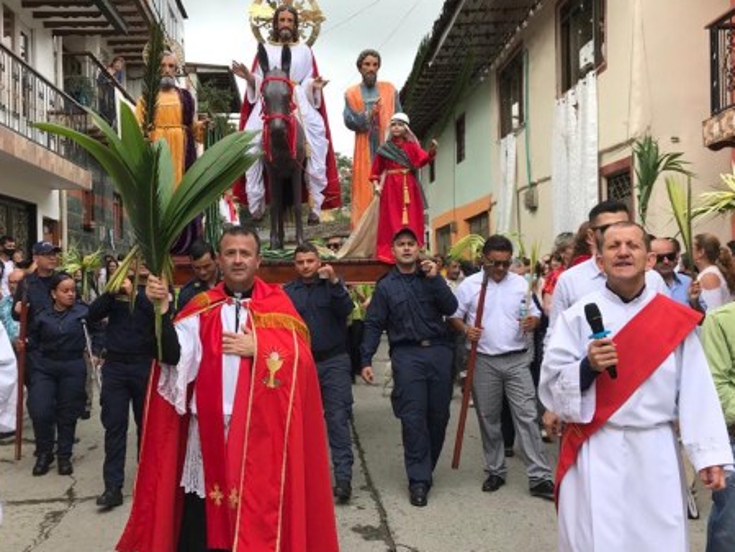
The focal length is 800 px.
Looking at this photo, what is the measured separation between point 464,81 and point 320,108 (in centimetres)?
180

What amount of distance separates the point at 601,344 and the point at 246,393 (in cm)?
168

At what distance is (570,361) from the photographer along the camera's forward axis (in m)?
3.35

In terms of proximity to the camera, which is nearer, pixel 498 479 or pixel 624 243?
pixel 624 243

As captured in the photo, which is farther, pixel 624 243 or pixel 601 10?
pixel 601 10

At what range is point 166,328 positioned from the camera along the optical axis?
3.72 m

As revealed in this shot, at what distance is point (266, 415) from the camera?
3783mm

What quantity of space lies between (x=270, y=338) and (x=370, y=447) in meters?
4.10

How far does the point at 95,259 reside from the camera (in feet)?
29.7

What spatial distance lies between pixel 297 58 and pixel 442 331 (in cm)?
335

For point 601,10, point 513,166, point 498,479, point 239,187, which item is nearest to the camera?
point 498,479

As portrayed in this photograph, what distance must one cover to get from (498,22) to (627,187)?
531 centimetres

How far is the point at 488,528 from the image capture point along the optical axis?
5.26 m

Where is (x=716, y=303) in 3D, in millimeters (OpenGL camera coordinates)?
(2692, -216, -6289)

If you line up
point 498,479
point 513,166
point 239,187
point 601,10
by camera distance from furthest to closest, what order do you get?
point 513,166 → point 601,10 → point 239,187 → point 498,479

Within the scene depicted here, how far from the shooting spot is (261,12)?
8.11m

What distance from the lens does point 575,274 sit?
4.51m

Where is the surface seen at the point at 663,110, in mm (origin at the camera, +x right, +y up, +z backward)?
(3936, 2200, -10807)

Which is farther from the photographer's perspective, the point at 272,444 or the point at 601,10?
the point at 601,10

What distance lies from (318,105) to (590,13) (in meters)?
6.62

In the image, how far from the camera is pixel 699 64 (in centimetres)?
1082

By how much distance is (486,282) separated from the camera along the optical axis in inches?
251

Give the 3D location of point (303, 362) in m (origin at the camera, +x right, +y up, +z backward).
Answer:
(-0.32, -0.43, -3.95)
